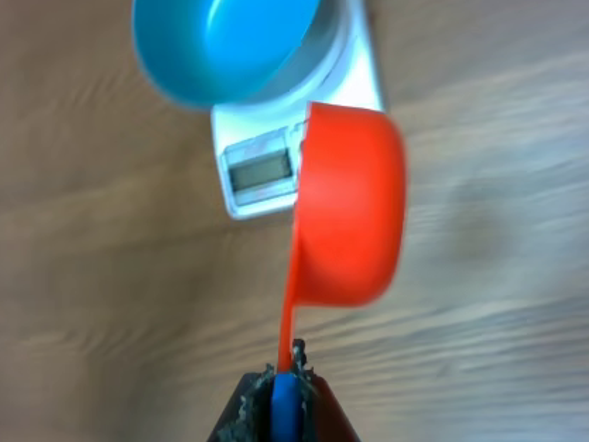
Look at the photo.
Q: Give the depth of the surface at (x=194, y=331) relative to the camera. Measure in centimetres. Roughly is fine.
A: About 45cm.
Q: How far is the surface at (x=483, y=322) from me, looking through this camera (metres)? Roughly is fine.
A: About 0.33m.
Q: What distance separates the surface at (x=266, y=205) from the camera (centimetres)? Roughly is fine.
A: About 40cm.
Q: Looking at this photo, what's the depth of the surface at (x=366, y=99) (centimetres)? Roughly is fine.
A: About 36cm.
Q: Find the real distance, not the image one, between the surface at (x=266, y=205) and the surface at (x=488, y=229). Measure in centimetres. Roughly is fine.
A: About 18cm.
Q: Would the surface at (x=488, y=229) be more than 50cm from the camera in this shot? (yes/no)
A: No.
